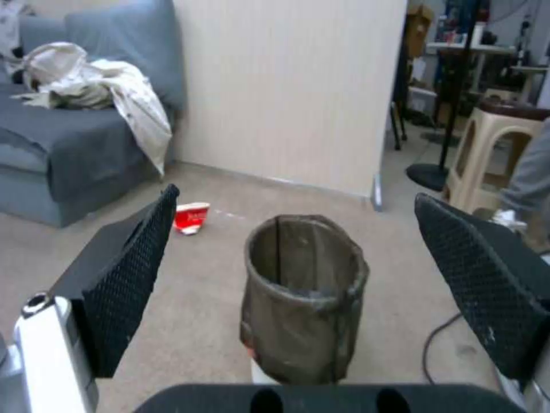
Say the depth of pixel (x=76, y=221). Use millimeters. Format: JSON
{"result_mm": 1071}
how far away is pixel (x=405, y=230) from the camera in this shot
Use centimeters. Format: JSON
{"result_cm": 128.4}
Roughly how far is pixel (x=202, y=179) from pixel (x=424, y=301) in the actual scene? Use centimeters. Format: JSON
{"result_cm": 111.5}
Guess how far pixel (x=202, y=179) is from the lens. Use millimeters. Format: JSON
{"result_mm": 1507}
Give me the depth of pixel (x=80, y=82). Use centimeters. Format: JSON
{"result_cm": 122.6}
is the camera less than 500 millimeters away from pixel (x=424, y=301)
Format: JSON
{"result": false}
